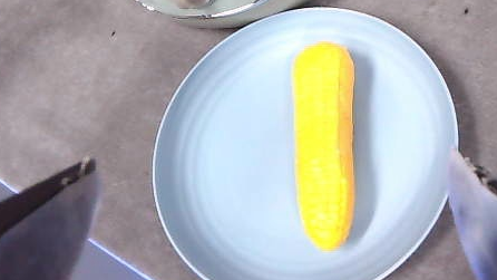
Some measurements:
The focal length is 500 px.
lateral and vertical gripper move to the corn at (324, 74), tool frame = right: 1.2 inches, then down: 1.7 inches
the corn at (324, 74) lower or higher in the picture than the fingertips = higher
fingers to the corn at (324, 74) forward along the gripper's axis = 7.2 inches
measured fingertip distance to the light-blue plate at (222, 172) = 8.8 inches
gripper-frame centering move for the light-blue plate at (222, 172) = left: 1.5 inches, then down: 4.6 inches
